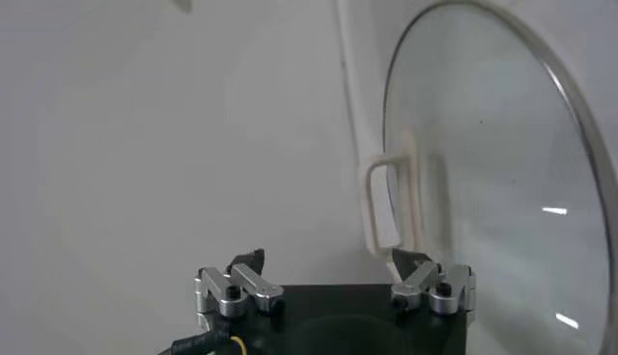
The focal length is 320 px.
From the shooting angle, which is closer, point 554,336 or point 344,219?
point 554,336

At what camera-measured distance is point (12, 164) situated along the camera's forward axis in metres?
0.543

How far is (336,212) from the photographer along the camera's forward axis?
612mm

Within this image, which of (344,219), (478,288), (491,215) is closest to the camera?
(491,215)

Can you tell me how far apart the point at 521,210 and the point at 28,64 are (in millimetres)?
702

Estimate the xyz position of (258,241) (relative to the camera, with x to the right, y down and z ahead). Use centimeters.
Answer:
(-10.3, 11.7, 60.7)

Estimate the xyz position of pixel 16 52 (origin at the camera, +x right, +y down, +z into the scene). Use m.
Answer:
(-0.477, -0.207, 0.509)

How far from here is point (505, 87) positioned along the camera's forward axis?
171mm

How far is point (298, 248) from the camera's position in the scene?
0.619 m

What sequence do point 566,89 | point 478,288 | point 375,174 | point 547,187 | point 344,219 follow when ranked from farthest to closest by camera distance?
point 344,219 > point 375,174 > point 478,288 > point 547,187 > point 566,89

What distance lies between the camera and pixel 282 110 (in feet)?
1.851

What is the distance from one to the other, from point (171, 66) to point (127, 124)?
126 millimetres

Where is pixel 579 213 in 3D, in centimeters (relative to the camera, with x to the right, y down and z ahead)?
(12.0, 1.5, 14.0)

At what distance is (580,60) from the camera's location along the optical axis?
12.7cm

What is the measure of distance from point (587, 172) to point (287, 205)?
49.7cm

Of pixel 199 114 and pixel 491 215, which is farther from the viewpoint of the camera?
pixel 199 114

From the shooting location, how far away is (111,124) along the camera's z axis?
0.540m

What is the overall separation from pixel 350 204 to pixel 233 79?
1.015 ft

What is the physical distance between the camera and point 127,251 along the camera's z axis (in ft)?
1.918

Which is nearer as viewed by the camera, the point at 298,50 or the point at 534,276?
the point at 534,276

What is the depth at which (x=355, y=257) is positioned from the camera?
2.078ft

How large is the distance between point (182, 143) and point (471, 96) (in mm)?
485

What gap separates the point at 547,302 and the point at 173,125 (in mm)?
554
